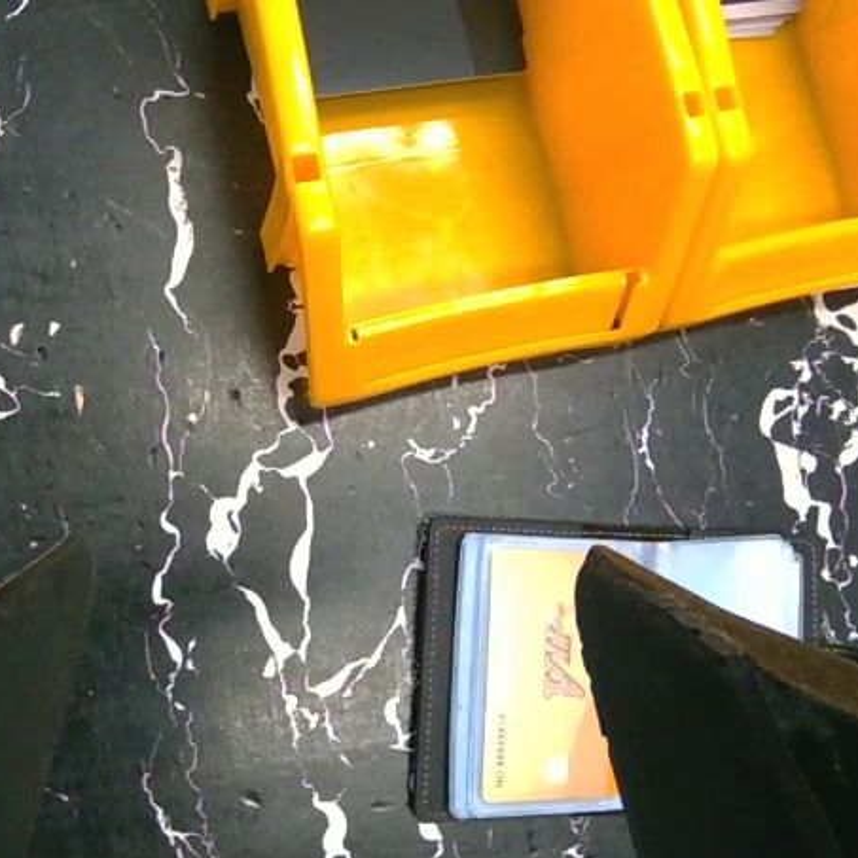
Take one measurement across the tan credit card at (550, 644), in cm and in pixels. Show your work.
Real size ≈ 8.6 cm
Endpoints: (550, 550), (550, 800)
Size in pixels = 800 − 550 = 250 px
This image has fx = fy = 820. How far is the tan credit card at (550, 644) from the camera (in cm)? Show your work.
Distance from the camera = focal length × real size ÷ size in pixels = 820 × 8.6 ÷ 250 = 28.2 cm
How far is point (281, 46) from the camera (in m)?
0.20
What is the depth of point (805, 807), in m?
0.08
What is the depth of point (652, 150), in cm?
23.8
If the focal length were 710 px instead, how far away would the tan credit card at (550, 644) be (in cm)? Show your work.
Distance from the camera = focal length × real size ÷ size in pixels = 710 × 8.6 ÷ 250 = 24.4 cm
